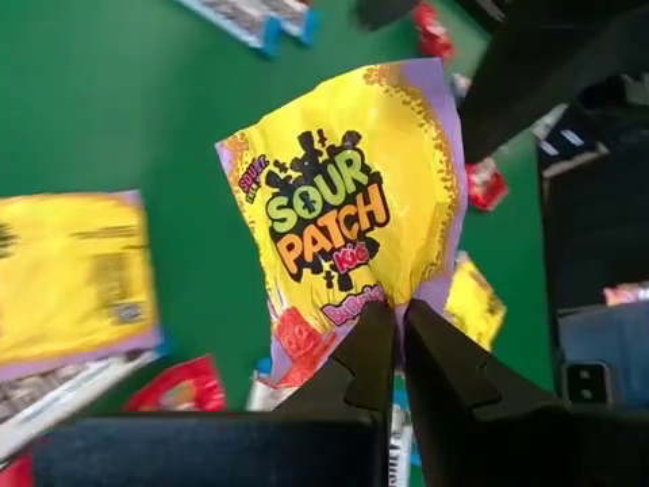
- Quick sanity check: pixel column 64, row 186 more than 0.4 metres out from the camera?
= no
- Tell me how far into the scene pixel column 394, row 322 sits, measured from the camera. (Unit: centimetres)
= 9.1
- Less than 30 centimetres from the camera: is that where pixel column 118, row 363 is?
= yes
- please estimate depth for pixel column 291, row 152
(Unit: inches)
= 4.7
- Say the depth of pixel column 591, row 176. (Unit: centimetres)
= 221.6
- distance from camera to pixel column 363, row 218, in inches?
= 4.3
